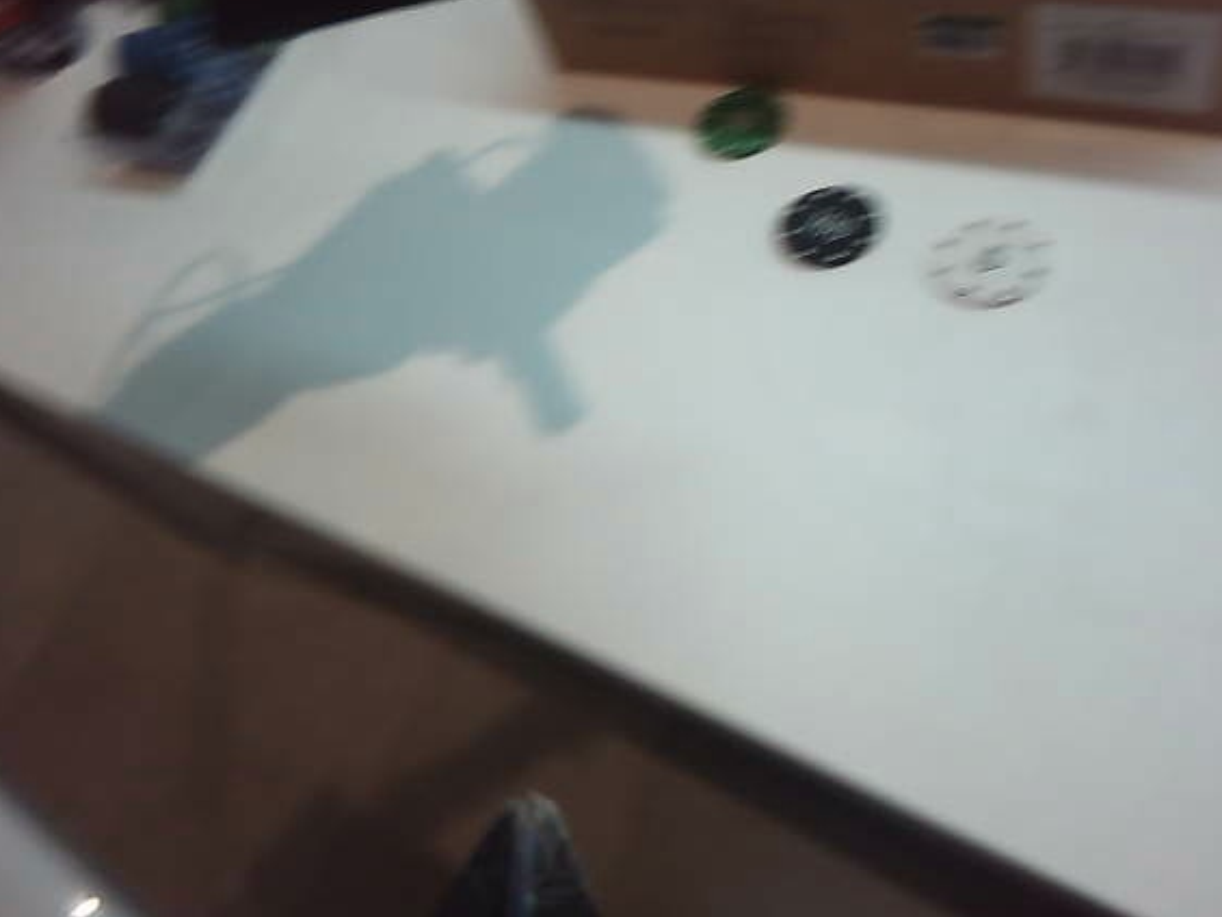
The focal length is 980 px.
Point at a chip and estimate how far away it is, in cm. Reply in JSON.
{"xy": [740, 122], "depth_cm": 41.4}
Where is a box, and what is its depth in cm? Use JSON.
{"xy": [887, 14], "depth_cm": 36.1}
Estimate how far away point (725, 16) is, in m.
0.40
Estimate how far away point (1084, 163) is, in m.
0.35
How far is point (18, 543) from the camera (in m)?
1.40
